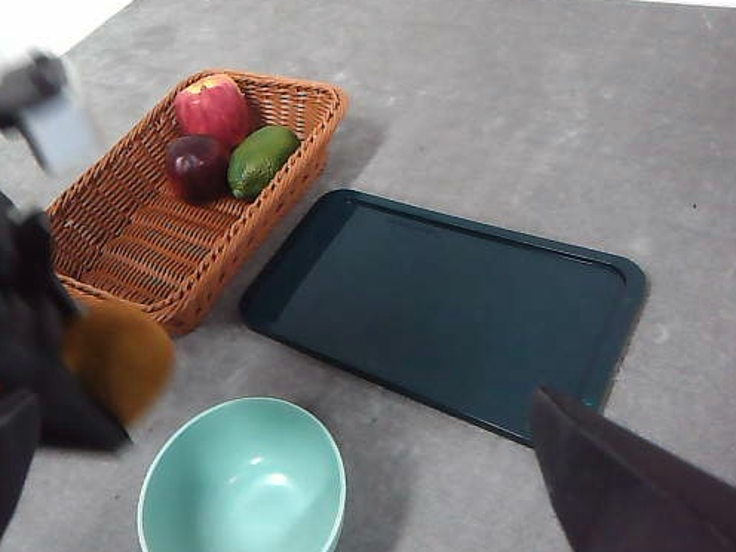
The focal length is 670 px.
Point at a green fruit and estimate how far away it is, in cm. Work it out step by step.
Position in the image: (261, 158)
Opposite edges: (230, 189), (286, 128)
Apparent size = √((286 - 230)² + (189 - 128)²) = 83 px
Real size ≈ 7.6 cm
Distance = focal length × real size / apparent size = 670 × 7.6 / 83 = 61.3 cm
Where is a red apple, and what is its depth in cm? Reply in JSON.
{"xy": [212, 107], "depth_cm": 62.3}
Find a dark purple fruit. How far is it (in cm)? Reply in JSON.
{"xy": [193, 163], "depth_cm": 59.0}
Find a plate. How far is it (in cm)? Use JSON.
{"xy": [442, 303], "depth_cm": 49.6}
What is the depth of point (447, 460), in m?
0.418
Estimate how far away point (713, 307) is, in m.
0.450
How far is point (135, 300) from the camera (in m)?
0.560
